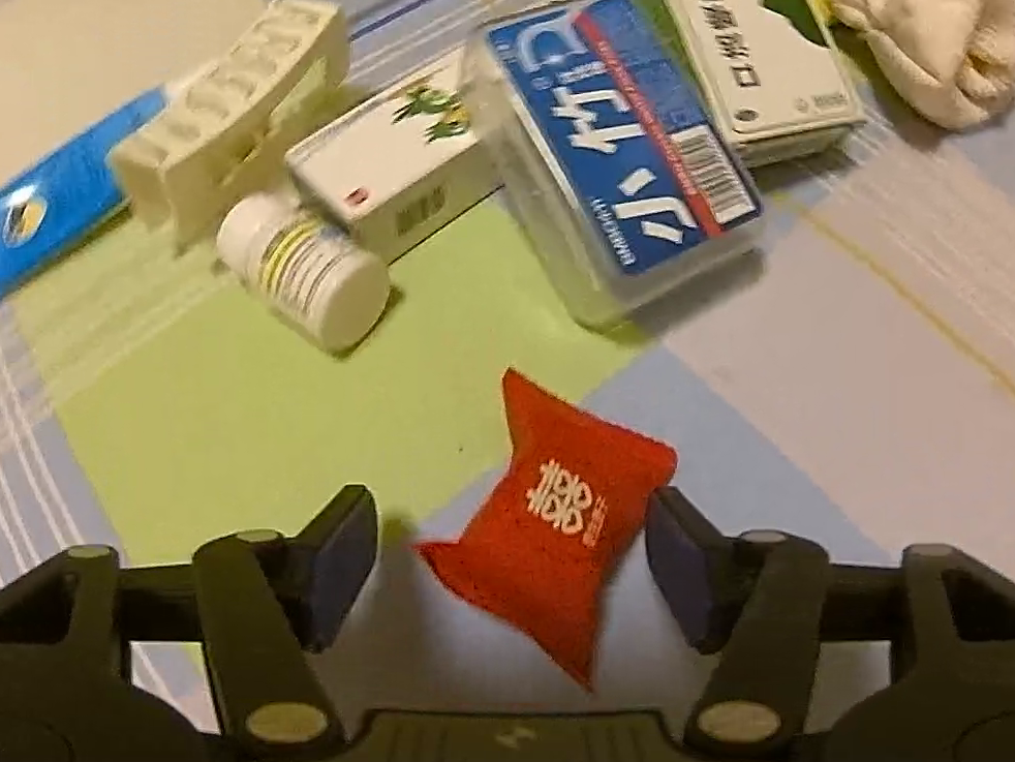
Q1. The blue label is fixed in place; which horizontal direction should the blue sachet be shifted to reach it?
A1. right

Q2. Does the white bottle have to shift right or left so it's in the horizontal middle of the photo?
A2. right

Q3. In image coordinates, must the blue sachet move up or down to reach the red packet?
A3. down

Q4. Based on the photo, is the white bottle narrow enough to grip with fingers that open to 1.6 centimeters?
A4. no

